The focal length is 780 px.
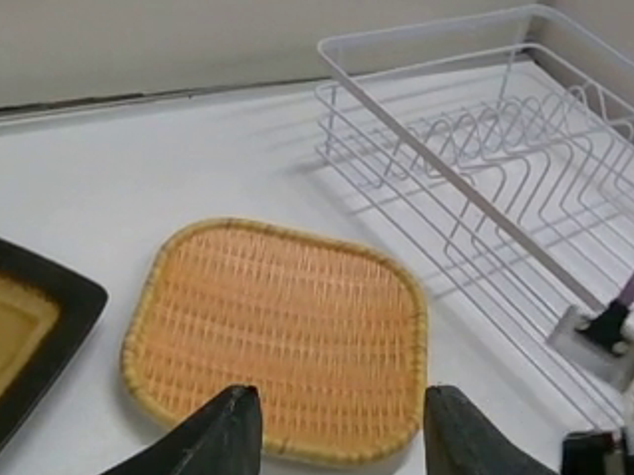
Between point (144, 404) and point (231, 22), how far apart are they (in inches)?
16.68

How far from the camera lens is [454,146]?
78.4 cm

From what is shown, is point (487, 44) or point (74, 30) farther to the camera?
point (487, 44)

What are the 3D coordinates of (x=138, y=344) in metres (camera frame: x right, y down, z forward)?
(-0.113, 0.069, 0.496)

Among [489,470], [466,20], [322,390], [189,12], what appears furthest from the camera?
[466,20]

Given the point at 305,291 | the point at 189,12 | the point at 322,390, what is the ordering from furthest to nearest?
the point at 189,12, the point at 305,291, the point at 322,390

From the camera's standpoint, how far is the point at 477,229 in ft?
2.247

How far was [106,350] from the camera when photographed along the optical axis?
0.512m

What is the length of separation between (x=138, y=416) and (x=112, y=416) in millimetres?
15

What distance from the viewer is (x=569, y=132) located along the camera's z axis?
86.1 cm

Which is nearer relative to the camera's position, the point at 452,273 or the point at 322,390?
the point at 322,390

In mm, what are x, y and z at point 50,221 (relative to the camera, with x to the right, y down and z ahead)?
(-196, -11, 590)

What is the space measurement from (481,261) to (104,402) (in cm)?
33.7

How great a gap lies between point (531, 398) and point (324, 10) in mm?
454

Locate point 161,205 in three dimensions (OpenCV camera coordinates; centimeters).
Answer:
(-12.2, -2.4, 63.0)

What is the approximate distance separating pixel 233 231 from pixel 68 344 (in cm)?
15.9

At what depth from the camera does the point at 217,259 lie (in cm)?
57.4

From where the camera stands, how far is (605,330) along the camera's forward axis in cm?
33.6

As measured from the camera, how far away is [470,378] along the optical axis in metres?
0.558

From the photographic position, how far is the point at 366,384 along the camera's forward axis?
51.5cm

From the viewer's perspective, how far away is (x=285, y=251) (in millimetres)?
592

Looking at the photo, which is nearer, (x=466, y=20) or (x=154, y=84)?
(x=154, y=84)
